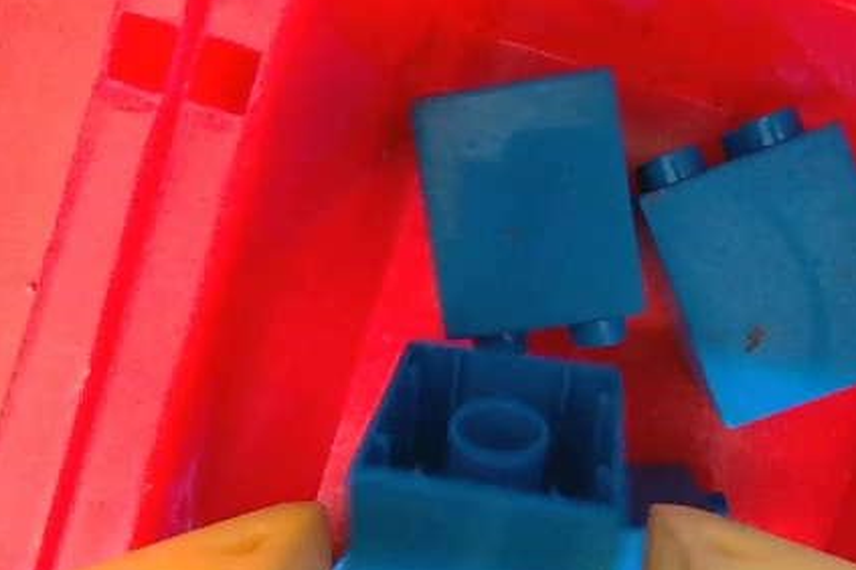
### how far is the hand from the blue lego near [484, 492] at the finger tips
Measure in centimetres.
Around 1.0 centimetres, I'd say.

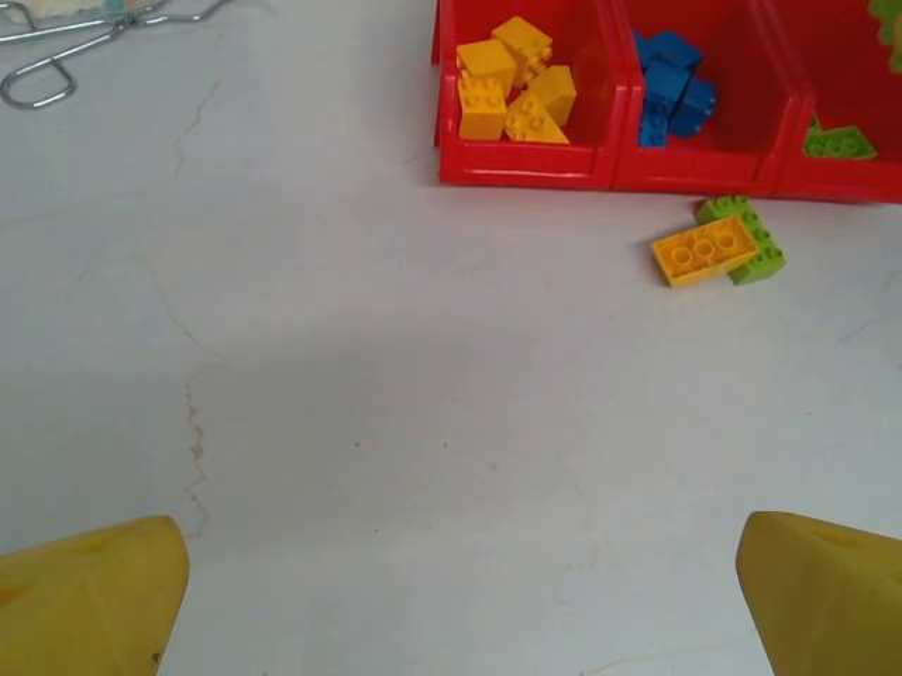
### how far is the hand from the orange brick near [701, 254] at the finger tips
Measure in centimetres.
Around 34.6 centimetres, I'd say.

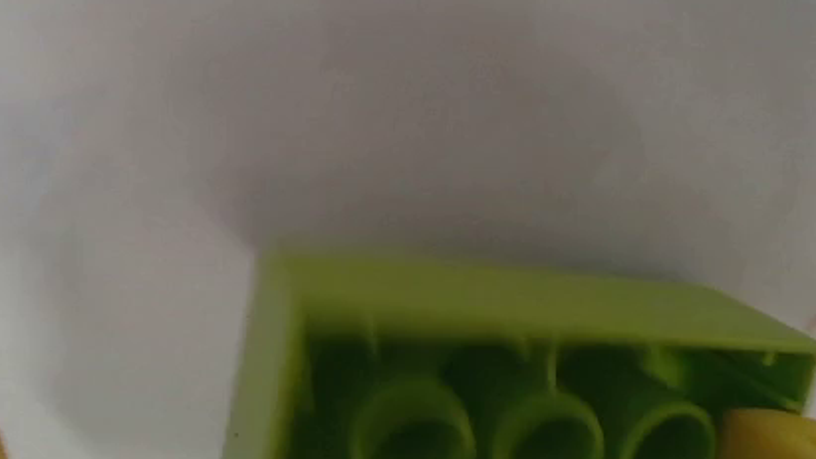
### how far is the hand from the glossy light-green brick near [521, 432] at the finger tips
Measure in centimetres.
Around 2.0 centimetres, I'd say.

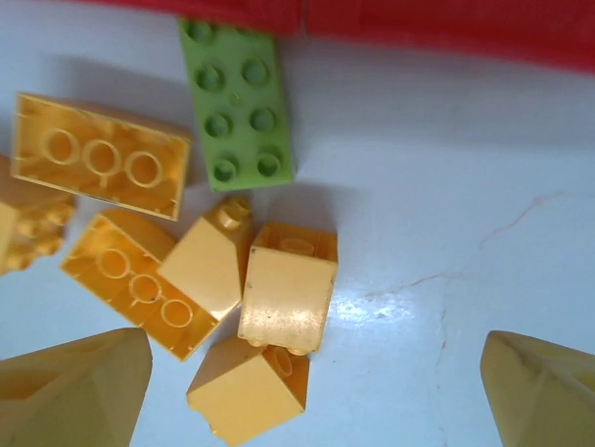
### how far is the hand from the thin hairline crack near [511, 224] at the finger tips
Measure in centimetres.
Around 11.1 centimetres, I'd say.

